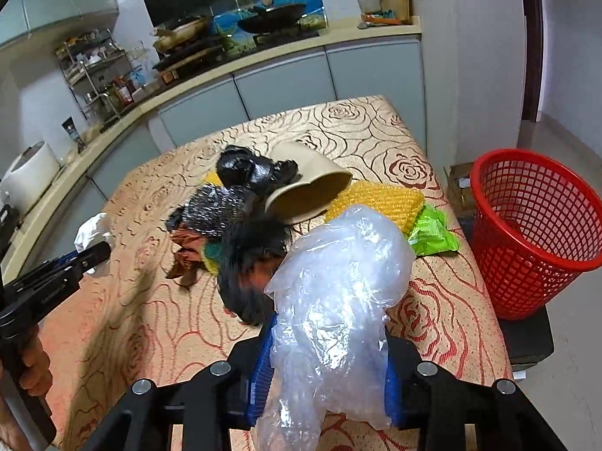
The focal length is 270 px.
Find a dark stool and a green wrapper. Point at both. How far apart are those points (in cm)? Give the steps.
Dark stool: pixel (527, 337), depth: about 30.0 cm
Green wrapper: pixel (430, 238), depth: about 20.3 cm
Difference in the image plane: about 25.4 cm
Depth difference = 30.0 - 20.3 = 9.7 cm
Total distance = sqrt(difference in the image plane^2 + depth difference^2) = sqrt(25.4^2 + 9.7^2) = 27.2 cm
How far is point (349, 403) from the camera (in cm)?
7.7
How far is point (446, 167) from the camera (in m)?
1.007
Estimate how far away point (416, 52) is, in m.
0.797
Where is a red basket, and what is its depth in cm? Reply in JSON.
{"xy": [544, 228], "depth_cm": 31.9}
